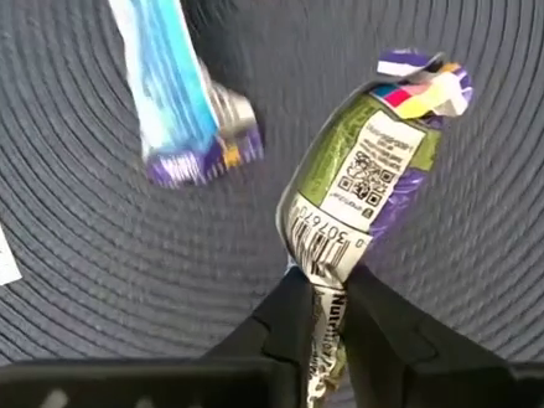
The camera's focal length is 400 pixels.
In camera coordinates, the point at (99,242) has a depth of 6.1 in.
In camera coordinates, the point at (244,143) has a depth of 5.8 in.
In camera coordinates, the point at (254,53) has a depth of 6.0 in.
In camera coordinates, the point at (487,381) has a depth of 1.5 in.
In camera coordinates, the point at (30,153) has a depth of 6.2 in.
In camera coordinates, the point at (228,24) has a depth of 6.1 in.
